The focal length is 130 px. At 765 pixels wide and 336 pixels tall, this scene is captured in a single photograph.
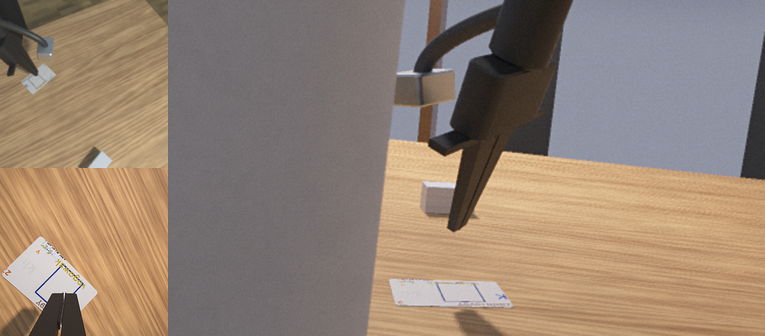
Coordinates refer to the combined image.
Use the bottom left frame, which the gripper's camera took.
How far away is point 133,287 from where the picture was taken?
0.509 feet

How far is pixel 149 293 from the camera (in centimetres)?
16.0

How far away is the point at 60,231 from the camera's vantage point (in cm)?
13.3

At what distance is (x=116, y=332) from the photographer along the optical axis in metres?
0.154

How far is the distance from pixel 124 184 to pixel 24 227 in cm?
11.4

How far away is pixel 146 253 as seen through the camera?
0.512 ft

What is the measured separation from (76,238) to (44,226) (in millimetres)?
34

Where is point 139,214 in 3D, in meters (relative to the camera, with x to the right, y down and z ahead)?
(0.061, -0.041, 0.151)

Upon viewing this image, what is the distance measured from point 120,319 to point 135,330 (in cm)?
2.4

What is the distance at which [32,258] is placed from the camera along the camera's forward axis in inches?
5.00

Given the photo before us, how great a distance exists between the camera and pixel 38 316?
133 millimetres

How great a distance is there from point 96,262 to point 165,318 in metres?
0.112

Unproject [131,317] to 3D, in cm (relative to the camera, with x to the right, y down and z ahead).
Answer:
(5.4, 7.6, 15.7)

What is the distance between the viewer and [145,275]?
0.157 m
